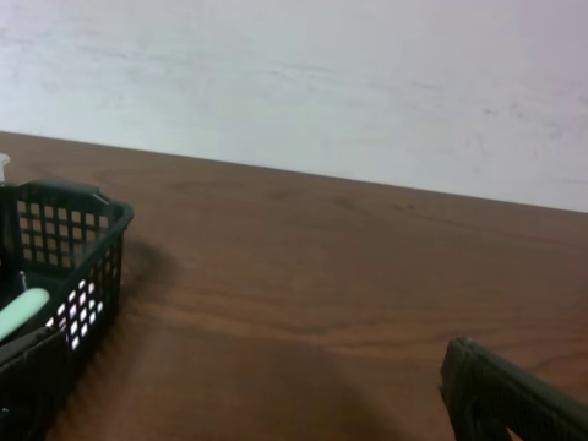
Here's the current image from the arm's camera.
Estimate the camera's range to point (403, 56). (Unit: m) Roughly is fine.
0.53

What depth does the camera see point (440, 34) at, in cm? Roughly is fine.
52

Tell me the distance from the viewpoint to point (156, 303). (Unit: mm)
335

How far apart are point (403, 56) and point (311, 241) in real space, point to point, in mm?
277

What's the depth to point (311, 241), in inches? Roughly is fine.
18

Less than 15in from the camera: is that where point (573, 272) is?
no

